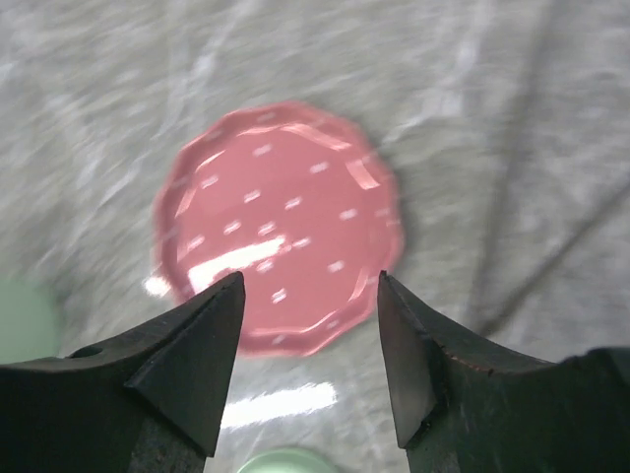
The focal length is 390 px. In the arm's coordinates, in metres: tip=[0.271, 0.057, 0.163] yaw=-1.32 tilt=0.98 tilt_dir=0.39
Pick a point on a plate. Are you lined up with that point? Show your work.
Plate: pixel (281, 212)
Where the gripper would land if lowered vertically: (357, 275)
Error right in the image: about -0.061 m
Error up in the image: about 0.050 m
Image right, in the arm's axes = (cos(yaw), sin(yaw)) = (cos(-1.32), sin(-1.32)) = (0.248, -0.969)
Image up, in the arm's axes = (-sin(yaw), cos(yaw)) = (0.969, 0.248)
Move = error right * image right + error up * image up = -0.061 * (0.248, -0.969) + 0.050 * (0.969, 0.248) = (0.033, 0.072) m
Target = tip + move = (0.271, 0.057) + (0.033, 0.072) = (0.304, 0.129) m
Distance to move = sqrt(0.033^2 + 0.072^2) = 0.079 m
Lined up (within 0.02 m)? 0.079 >= 0.02, so no
